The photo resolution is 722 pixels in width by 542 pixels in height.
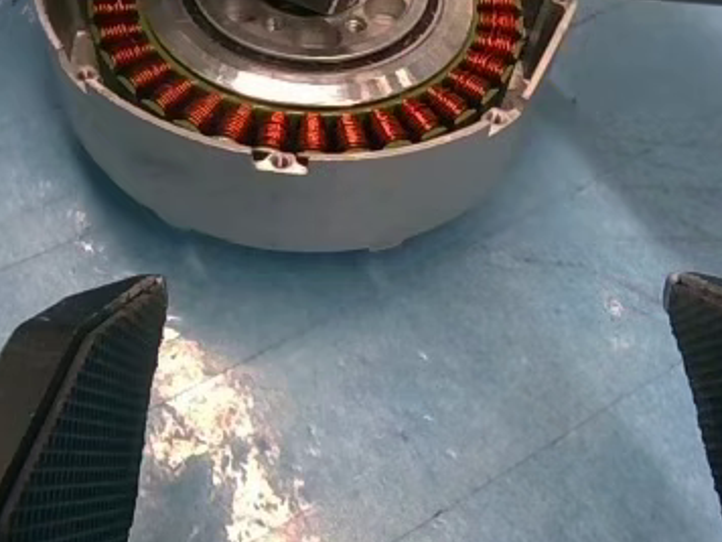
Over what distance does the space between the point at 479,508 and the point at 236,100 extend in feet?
0.25

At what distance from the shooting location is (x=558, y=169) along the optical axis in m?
0.17

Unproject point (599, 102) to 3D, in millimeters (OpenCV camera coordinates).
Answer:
(53, -38, 178)

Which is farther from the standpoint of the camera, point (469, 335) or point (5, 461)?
point (469, 335)

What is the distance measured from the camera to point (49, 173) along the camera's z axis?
0.15m

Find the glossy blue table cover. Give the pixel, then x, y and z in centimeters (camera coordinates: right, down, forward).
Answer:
[274,514], at (-1.3, 3.8, 12.7)

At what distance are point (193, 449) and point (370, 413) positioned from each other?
3.0 cm

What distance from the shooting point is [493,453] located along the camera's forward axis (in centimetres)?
13.5

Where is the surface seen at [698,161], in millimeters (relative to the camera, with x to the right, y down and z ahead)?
(73, -24, 173)

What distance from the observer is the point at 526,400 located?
0.14 meters

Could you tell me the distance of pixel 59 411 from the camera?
69 mm

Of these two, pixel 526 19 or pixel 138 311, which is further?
pixel 526 19

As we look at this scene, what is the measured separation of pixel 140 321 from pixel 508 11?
0.313 feet

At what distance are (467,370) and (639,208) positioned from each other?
0.05 metres

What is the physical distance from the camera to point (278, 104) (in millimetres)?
133

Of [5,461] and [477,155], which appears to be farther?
[477,155]

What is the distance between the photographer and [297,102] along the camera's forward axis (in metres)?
0.13

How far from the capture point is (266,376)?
0.14 meters
